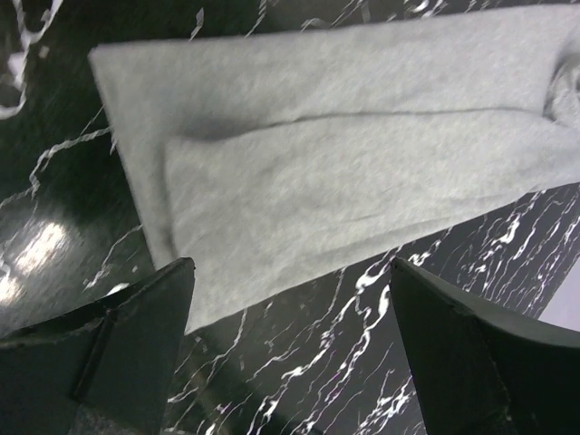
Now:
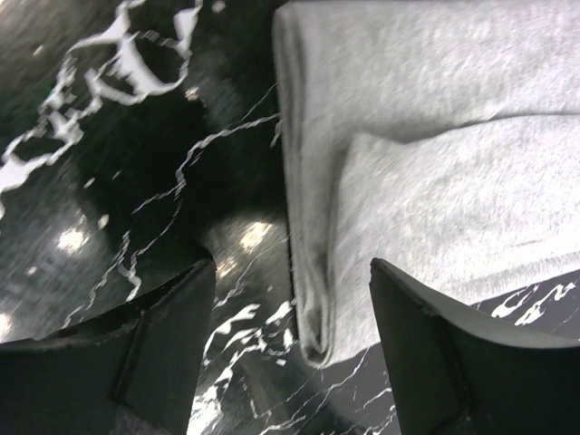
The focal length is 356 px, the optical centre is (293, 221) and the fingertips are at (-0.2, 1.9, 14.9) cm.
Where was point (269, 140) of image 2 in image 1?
[108, 148]
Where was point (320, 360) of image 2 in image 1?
[185, 327]
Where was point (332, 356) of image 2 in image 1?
[191, 320]
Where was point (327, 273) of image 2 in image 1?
[173, 249]
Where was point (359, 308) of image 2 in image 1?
[206, 276]
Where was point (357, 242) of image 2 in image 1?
[197, 222]
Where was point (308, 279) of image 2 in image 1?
[163, 257]
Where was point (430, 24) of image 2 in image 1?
[217, 56]
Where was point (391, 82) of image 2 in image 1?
[199, 99]
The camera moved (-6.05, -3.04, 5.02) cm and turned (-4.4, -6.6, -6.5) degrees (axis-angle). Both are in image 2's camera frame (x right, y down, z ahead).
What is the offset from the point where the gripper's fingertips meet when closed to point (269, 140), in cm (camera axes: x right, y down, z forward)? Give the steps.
Same point in image 1: (108, 148)
Lens distortion: small
Corrected for the turn = (108, 148) rotated by (4.4, 6.6, 6.5) degrees = (165, 106)
Parallax in x = 165 - 269 = -104 px
Pixels from centre = 165 - 293 = -128 px
Depth = (focal length * move right - pixels from centre * move ahead) / parallax = (356 * (-6.05) - (-128) * 5.02) / (-104) = (-2153.8 - (-642.56)) / (-104) = -1511.24 / (-104) = 14.5 cm
Right of the camera = (x - centre x) * depth / focal length = (269 - 293) * 14.5 / 356 = -1.0 cm
Down from the camera = (y - centre y) * depth / focal length = (140 - 221) * 14.5 / 356 = -3.3 cm
From the fingertips = (right, down, depth) - fingertips = (-1.0, -3.3, 14.5) - (-0.2, 1.9, 14.9) = (-0.8, -5.2, -0.4) cm
Would closing now pinch that exact spot? no
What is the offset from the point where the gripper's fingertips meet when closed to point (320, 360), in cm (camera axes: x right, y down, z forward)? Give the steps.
Same point in image 1: (185, 327)
Lens distortion: small
Corrected for the turn = (185, 327) rotated by (4.4, 6.6, 6.5) degrees = (221, 285)
Parallax in x = 221 - 320 = -99 px
Pixels from centre = 221 - 293 = -72 px
Depth = (focal length * move right - pixels from centre * move ahead) / parallax = (356 * (-6.05) - (-72) * 5.02) / (-99) = (-2153.8 - (-361.44)) / (-99) = -1792.36 / (-99) = 18.1 cm
Right of the camera = (x - centre x) * depth / focal length = (320 - 293) * 18.1 / 356 = 1.4 cm
Down from the camera = (y - centre y) * depth / focal length = (360 - 221) * 18.1 / 356 = 7.1 cm
From the fingertips = (right, down, depth) - fingertips = (1.4, 7.1, 18.1) - (-0.2, 1.9, 14.9) = (1.6, 5.2, 3.2) cm
Would closing now pinch that exact spot? no
